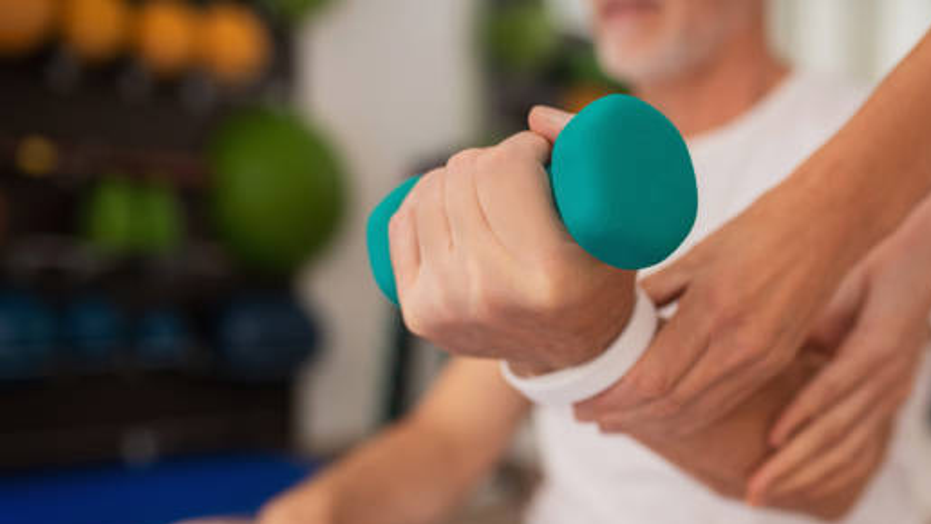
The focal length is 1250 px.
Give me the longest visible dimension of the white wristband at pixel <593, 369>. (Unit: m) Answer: Approximately 0.077 m
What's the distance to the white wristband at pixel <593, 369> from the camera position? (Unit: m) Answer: Approximately 0.666 m
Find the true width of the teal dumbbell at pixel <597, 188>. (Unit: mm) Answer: Approximately 78 mm
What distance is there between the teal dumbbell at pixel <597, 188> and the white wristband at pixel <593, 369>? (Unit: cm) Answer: Approximately 11.0 cm
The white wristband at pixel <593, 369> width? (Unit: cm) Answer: Approximately 1.7 cm
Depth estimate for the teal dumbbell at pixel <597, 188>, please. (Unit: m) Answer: Approximately 0.597 m
